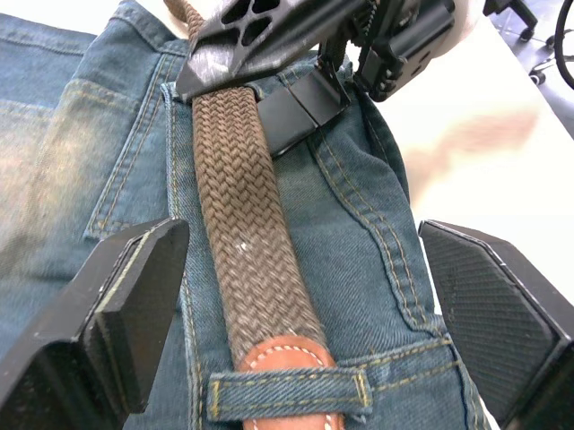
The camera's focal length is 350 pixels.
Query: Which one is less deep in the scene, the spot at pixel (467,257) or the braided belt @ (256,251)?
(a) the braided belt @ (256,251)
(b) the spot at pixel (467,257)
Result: b
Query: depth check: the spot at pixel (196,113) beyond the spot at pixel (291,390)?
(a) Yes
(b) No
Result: a
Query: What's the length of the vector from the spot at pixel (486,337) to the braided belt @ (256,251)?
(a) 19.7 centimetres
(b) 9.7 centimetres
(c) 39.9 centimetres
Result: b
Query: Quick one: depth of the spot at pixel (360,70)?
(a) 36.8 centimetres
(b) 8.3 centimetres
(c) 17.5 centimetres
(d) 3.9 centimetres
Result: c
